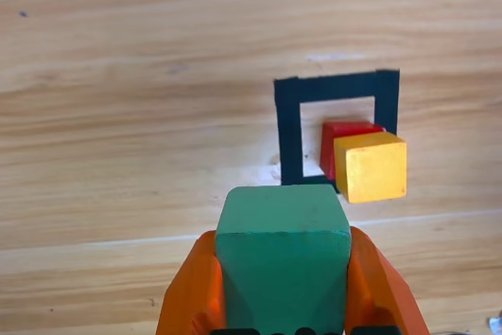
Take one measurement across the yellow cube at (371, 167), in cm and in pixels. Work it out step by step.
Real size ~ 4.9 cm
Opposite edges: (369, 133), (373, 200)
Size in the image = sqrt((373 - 369)**2 + (200 - 133)**2) = 67 px
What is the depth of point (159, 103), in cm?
30.7
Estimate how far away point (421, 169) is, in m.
0.331
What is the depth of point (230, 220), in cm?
11.9
